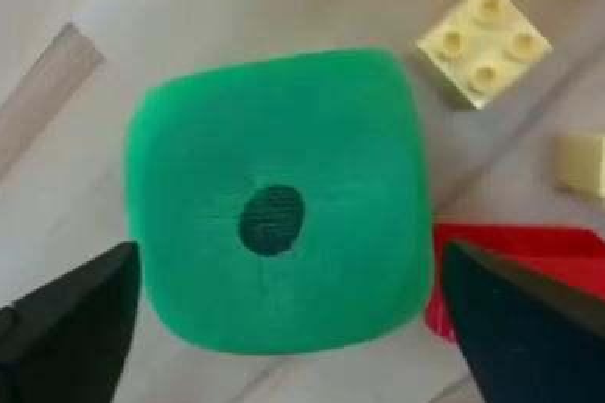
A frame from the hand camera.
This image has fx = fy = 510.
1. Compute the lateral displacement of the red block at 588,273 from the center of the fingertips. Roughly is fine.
101mm to the right
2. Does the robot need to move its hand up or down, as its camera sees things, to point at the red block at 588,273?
Down
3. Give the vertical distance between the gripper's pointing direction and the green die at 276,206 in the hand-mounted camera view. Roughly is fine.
4mm up
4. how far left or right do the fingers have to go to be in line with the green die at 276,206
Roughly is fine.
3mm to the left
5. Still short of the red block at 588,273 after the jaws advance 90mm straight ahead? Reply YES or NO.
NO
